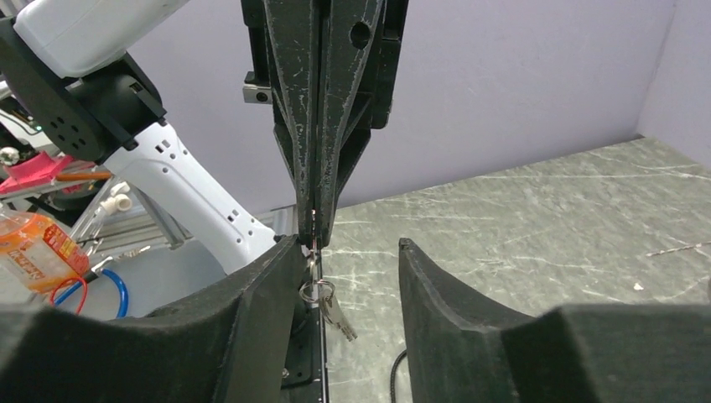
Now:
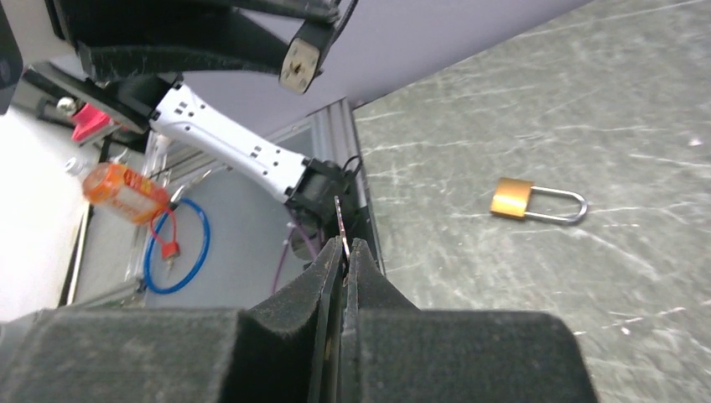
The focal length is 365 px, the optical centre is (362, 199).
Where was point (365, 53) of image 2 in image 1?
hidden
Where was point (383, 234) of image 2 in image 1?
[332, 340]
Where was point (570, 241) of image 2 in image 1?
hidden
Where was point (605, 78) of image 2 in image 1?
[555, 221]
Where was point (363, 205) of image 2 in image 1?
[315, 305]
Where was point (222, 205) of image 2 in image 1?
[151, 284]
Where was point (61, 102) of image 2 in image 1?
[4, 150]
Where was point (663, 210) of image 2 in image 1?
hidden
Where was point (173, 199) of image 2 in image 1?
[94, 269]
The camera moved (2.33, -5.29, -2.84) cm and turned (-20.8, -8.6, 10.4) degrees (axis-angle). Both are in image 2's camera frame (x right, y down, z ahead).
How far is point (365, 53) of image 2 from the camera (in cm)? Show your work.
Match in image 1: hidden, so can't triangulate
Estimated depth ≈ 69.0 cm
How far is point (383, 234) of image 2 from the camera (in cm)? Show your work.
Match in image 1: (332, 340)
Lens distortion: small
With the camera's turn undone = (332, 340) rotated by (20.8, 8.6, -10.4) degrees = (400, 200)
Parallax in y = 200 - 234 = -34 px
Pixels from centre = 200 - 199 = 1 px
Depth = (focal length * move down - pixels from centre * move ahead) / parallax = (365 * (-5.29) - 1 * (-2.84)) / (-34) = (-1930.85 - (-2.84)) / (-34) = -1928.01 / (-34) = 56.7 cm
